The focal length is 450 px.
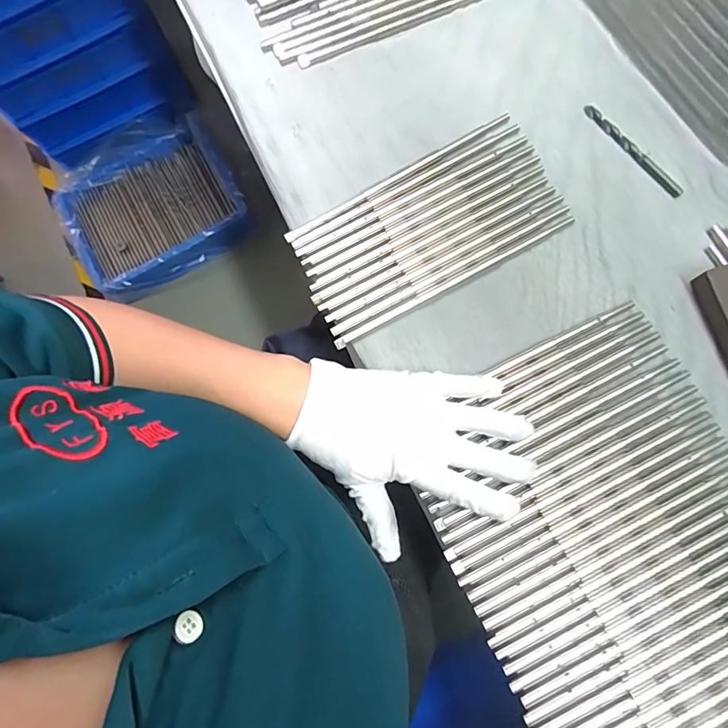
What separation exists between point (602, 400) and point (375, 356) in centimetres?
16.9

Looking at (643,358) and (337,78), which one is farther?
(337,78)

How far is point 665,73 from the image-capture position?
0.370m

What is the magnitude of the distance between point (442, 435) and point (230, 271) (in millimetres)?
1004

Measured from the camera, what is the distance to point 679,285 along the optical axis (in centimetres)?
34.4

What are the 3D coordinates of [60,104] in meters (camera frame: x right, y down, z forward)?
(-0.717, -0.614, 1.058)

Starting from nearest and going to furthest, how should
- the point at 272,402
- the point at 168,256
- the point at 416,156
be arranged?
the point at 272,402 < the point at 416,156 < the point at 168,256

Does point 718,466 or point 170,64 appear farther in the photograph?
point 170,64

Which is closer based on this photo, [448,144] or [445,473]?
[445,473]

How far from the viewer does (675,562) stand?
0.985 feet

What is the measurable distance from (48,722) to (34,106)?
1326mm

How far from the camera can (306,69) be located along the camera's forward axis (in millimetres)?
401

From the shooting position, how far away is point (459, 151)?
1.218ft

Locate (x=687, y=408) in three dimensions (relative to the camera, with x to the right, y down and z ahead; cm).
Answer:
(23.3, 3.2, 32.3)

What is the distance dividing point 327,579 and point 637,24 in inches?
18.81

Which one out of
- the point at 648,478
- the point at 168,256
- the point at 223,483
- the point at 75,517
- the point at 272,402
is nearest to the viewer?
the point at 75,517

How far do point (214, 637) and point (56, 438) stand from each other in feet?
0.354

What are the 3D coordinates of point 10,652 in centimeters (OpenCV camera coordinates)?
(-9.7, 7.9, 12.3)

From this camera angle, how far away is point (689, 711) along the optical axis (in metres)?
0.281

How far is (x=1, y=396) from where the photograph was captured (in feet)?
0.637

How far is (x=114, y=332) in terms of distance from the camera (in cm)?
30.5

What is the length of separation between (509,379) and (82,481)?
0.886ft

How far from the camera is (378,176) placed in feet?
1.217
